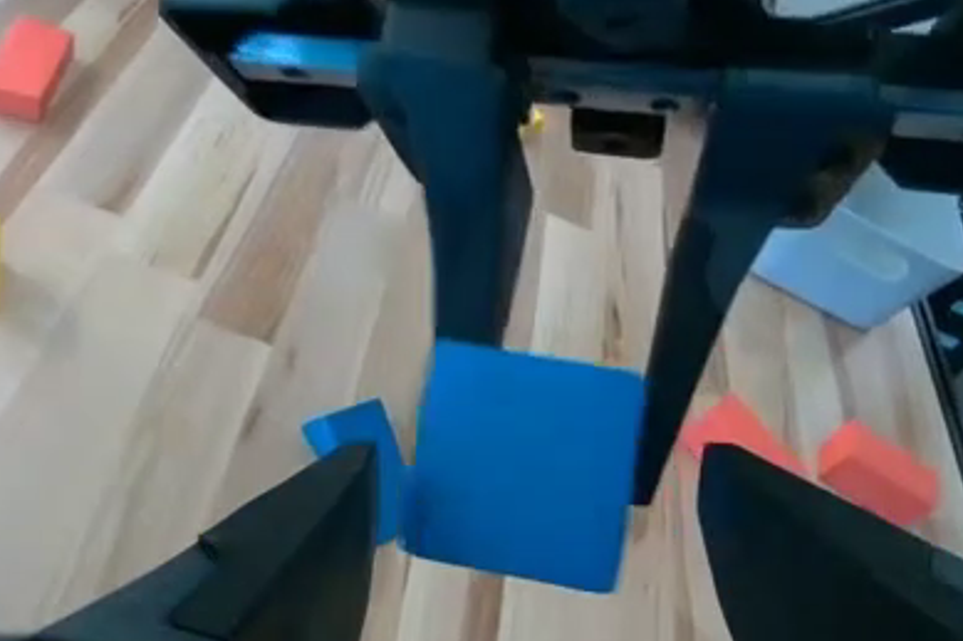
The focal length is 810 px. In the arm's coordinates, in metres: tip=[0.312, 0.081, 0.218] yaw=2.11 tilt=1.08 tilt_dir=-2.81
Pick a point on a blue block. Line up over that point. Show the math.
Blue block: at (526, 461)
Spot straight below the gripper: (554, 483)
Offset right in the picture ≈ -0.004 m
Offset up in the picture ≈ 0.003 m
Picture right, in the arm's axes = (cos(yaw), sin(yaw)) = (cos(2.11), sin(2.11)) = (-0.513, 0.858)
Picture up, in the arm's axes = (-sin(yaw), cos(yaw)) = (-0.858, -0.513)
Move = offset right * picture right + offset up * picture up = -0.004 * (-0.513, 0.858) + 0.003 * (-0.858, -0.513) = (-0.001, -0.005) m
New position = tip + move = (0.312, 0.081) + (-0.001, -0.005) = (0.311, 0.076) m
Distance to move = sqrt((-0.001)^2 + (-0.005)^2) = 0.005 m
Lined up to begin with (within 0.02 m)? 0.005 < 0.02, so yes
